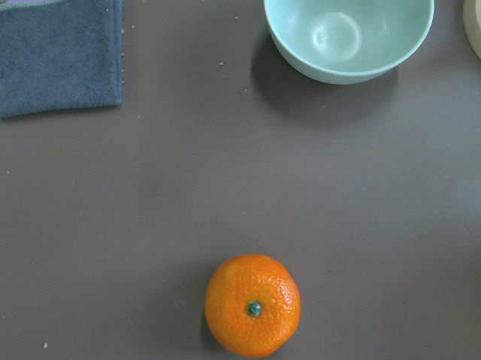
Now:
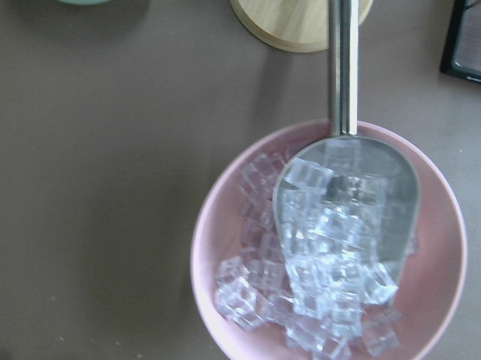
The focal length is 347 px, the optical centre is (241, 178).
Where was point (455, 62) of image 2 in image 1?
out of view
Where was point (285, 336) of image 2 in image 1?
out of view
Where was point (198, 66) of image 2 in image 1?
[469, 127]
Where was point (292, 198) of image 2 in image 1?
out of view
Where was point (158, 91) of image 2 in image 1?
[433, 160]
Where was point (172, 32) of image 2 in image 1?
[433, 97]
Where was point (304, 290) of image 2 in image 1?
out of view
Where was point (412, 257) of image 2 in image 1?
out of view
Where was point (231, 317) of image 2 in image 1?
out of view
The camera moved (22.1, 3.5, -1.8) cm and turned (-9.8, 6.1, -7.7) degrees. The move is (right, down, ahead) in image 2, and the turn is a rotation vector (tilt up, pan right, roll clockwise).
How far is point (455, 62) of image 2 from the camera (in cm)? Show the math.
Same point in image 1: out of view, so can't triangulate
Depth: about 34.6 cm
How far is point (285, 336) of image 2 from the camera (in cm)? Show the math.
Same point in image 1: out of view, so can't triangulate
Depth: about 29.1 cm
